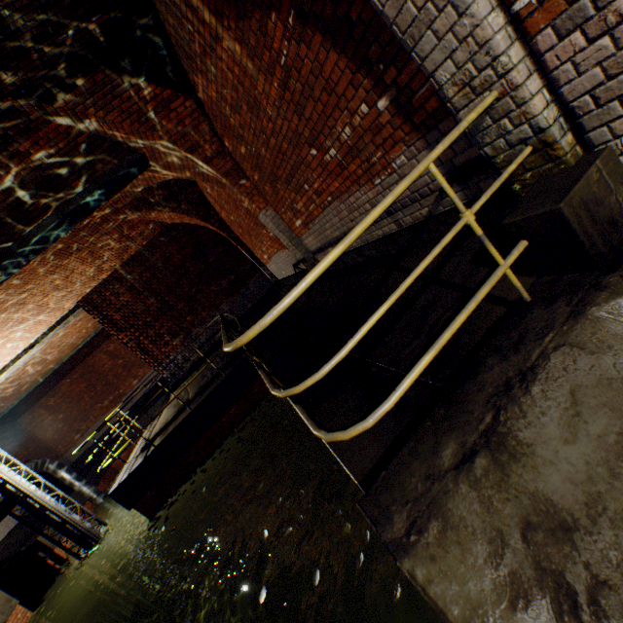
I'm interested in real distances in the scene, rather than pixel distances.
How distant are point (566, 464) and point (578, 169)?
150 cm

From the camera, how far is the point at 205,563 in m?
11.7

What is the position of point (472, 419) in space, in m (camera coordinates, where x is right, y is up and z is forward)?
(0.79, -0.52, 1.52)

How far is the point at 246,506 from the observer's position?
881cm

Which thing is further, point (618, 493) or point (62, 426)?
point (62, 426)

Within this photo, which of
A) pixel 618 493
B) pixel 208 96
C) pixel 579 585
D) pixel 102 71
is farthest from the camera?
pixel 208 96

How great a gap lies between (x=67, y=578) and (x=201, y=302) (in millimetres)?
10301

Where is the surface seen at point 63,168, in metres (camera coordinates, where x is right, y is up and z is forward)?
(-3.77, 2.17, 4.75)

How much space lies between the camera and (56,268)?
755 centimetres

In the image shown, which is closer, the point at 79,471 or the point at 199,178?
the point at 199,178

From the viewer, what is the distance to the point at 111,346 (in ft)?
60.8

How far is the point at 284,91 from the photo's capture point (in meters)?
3.33

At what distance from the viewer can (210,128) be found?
17.9 ft

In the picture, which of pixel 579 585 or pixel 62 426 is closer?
pixel 579 585

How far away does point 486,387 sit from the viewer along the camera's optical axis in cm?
160

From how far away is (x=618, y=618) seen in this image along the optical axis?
931 mm

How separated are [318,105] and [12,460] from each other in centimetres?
1307

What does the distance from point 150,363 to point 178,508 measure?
4.32m

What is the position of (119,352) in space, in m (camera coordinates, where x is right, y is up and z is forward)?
(-11.51, -2.48, 18.66)

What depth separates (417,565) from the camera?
4.02ft

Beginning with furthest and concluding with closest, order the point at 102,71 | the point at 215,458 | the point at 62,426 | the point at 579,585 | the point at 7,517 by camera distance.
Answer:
the point at 62,426
the point at 7,517
the point at 215,458
the point at 102,71
the point at 579,585

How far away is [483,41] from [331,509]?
9.99 metres

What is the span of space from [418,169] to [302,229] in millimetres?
4426
